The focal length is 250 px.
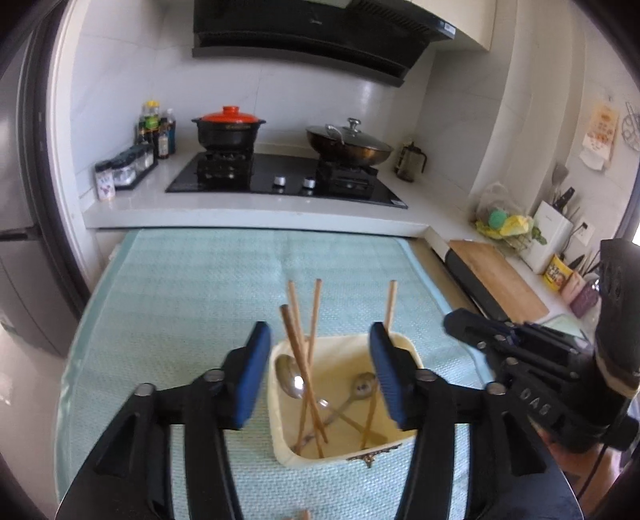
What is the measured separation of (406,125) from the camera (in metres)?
1.033

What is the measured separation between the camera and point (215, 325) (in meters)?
0.370

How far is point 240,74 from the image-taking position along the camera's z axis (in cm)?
75.3

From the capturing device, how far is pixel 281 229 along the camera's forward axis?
2.028 feet

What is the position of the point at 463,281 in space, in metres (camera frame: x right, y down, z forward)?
(0.378, 0.043, 0.563)

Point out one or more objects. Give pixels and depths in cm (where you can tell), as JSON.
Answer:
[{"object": "light green mat", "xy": [200, 296], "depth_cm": 41.0}, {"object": "wooden cutting board", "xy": [496, 276], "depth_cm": 51.8}, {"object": "cream square holder", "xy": [405, 344]}, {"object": "red-lidded pot", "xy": [229, 126], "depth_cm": 62.1}, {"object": "black hob", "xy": [280, 180], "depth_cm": 67.7}, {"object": "lidded wok", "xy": [349, 142], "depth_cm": 67.8}]

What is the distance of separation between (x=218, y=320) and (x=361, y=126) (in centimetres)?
103.9

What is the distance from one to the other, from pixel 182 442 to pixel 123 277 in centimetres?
34.8

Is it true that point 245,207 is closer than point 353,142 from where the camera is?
Yes

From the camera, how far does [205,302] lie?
0.401 metres

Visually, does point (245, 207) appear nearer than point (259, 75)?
Yes

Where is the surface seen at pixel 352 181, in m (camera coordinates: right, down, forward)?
(0.118, -0.289, 0.815)

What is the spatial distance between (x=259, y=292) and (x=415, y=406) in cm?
40.4

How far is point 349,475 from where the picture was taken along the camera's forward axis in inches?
8.87

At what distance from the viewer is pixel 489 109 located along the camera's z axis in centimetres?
60.3

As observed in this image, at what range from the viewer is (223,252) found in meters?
0.512

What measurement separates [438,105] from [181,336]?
125.6 centimetres

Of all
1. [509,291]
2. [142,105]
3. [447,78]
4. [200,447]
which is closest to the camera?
[200,447]
